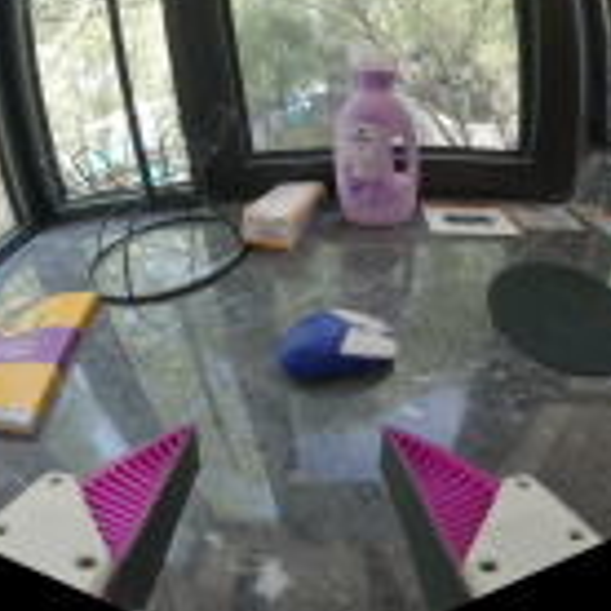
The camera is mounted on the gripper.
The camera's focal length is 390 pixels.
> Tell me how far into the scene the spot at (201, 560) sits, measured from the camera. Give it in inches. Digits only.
8
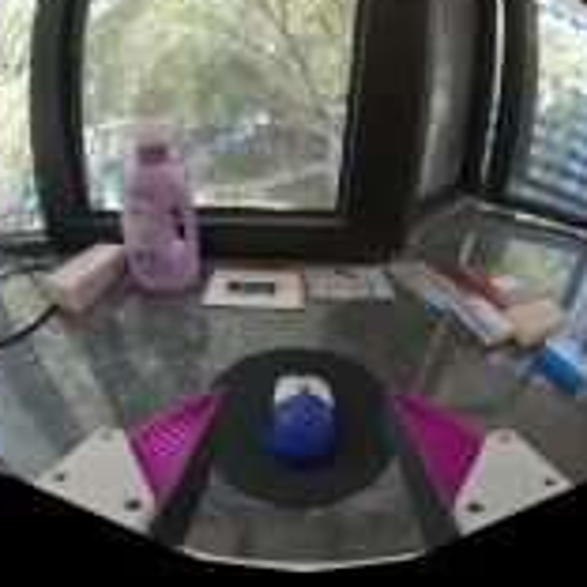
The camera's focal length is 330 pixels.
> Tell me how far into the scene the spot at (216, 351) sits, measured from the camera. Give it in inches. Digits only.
16
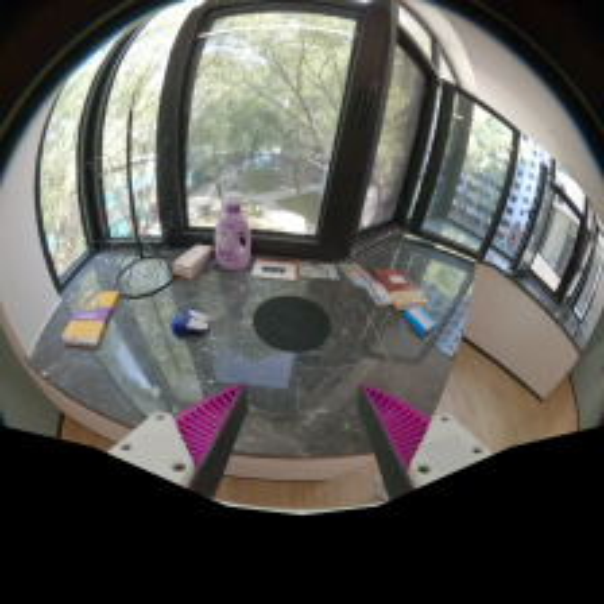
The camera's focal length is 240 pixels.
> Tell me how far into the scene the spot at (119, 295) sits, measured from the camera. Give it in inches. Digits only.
25
